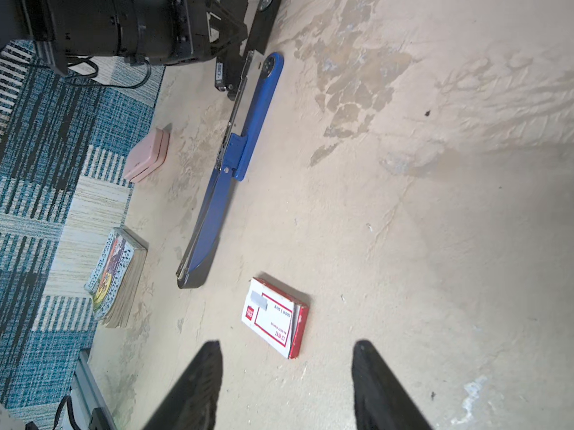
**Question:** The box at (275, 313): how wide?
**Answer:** 4.4 centimeters

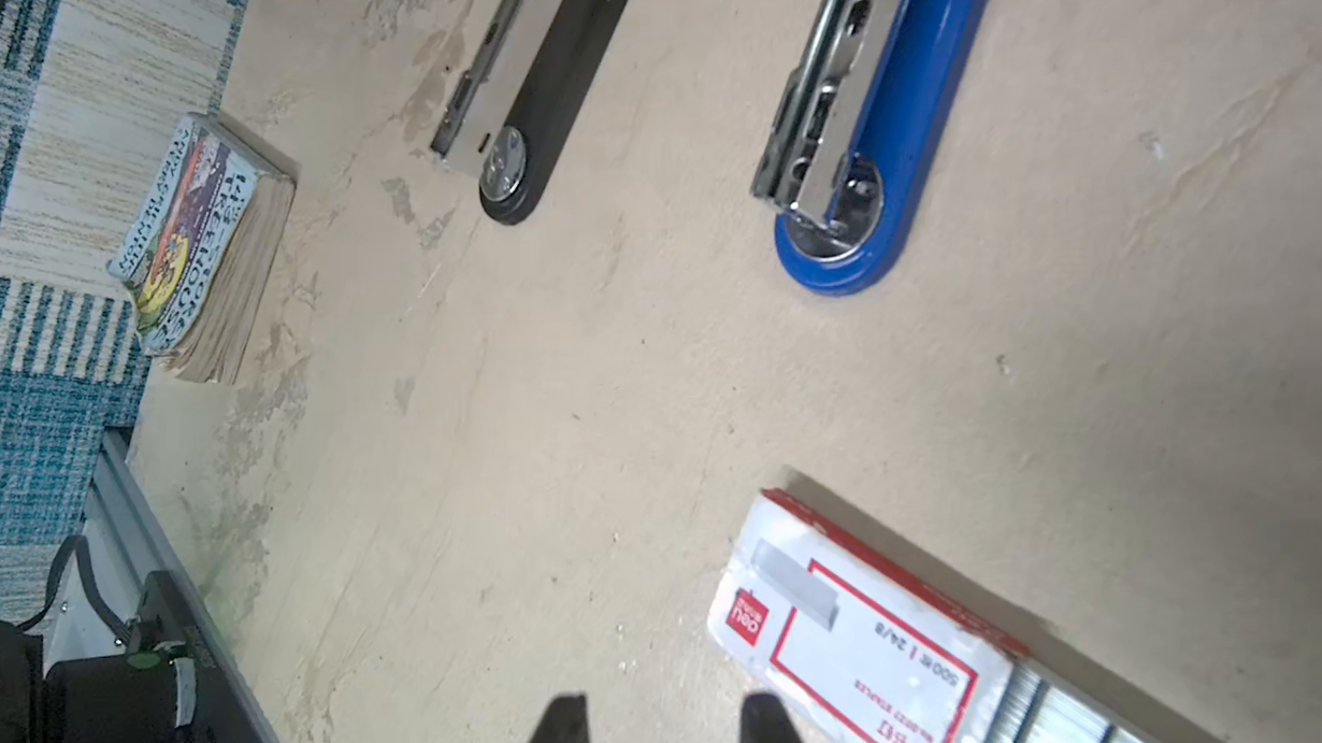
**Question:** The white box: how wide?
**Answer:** 4.1 centimeters

